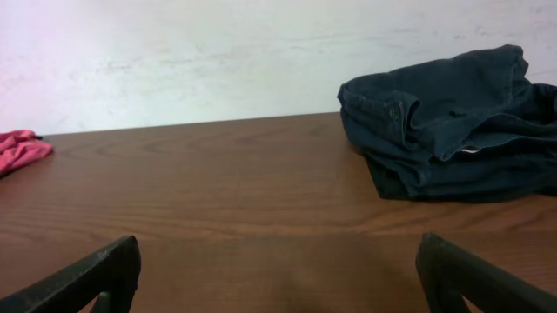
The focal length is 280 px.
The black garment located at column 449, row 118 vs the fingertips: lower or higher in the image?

In the image, the black garment located at column 449, row 118 appears higher than the fingertips.

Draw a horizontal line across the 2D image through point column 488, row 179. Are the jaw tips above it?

No.

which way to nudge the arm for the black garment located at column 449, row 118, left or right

Easy: right.

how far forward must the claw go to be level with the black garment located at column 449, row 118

I'd say 8.7 inches.

